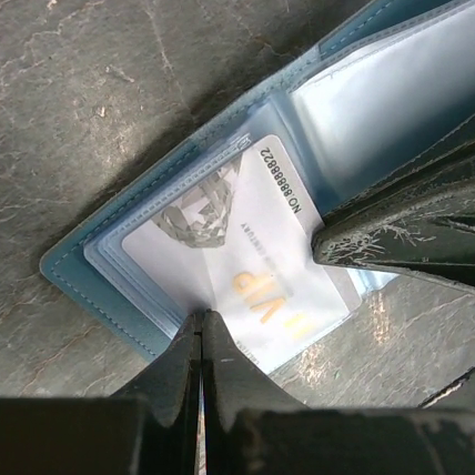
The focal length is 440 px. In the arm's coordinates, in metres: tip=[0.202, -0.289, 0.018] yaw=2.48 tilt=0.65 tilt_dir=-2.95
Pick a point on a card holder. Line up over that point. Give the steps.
Card holder: pixel (386, 26)
Spot straight below the gripper: (188, 310)
Offset right in the picture ≈ 0.070 m
Offset up in the picture ≈ 0.094 m
Picture right, in the arm's axes = (cos(yaw), sin(yaw)) = (cos(2.48), sin(2.48)) = (-0.789, 0.614)
Picture up, in the arm's axes = (-sin(yaw), cos(yaw)) = (-0.614, -0.789)
Move = offset right * picture right + offset up * picture up = 0.070 * (-0.789, 0.614) + 0.094 * (-0.614, -0.789) = (-0.113, -0.031) m
Goal = tip + move = (0.202, -0.289) + (-0.113, -0.031) = (0.089, -0.320) m
Distance to move = sqrt((-0.113)^2 + (-0.031)^2) = 0.117 m
Lined up already (within 0.02 m)? 0.117 >= 0.02, so no
